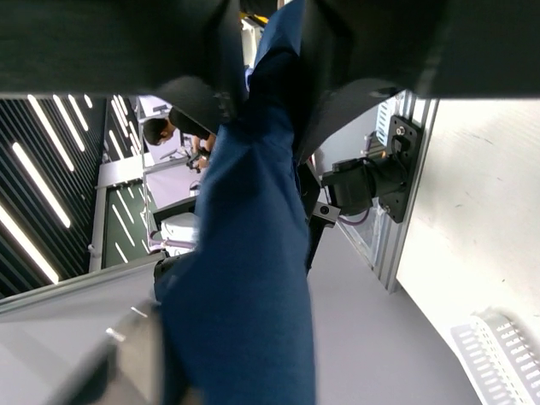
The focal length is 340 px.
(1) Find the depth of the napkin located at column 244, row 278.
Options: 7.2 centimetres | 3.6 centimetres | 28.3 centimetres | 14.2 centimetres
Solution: 7.2 centimetres
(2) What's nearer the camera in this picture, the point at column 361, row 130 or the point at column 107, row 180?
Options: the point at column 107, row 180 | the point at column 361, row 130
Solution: the point at column 361, row 130
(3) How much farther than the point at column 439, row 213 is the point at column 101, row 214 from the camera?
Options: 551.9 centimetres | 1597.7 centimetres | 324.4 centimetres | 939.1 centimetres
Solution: 324.4 centimetres
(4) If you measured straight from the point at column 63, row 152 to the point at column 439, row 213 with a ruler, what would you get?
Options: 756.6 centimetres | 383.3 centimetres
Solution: 383.3 centimetres
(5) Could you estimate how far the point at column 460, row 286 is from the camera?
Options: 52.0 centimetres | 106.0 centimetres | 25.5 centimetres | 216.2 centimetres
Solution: 52.0 centimetres
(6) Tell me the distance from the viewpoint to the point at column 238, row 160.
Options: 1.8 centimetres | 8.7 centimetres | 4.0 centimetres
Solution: 8.7 centimetres
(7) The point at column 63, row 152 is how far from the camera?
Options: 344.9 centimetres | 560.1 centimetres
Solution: 344.9 centimetres
